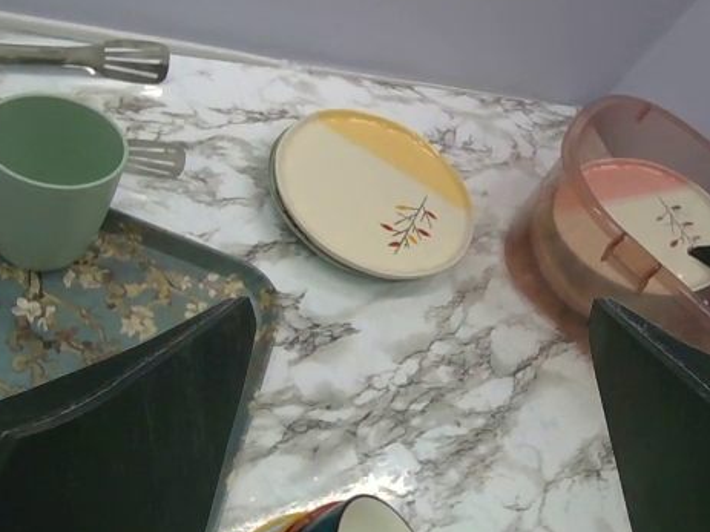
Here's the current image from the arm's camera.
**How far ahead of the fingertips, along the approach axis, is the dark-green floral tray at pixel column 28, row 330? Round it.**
0.12 metres

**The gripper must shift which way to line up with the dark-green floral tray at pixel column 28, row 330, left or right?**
Left

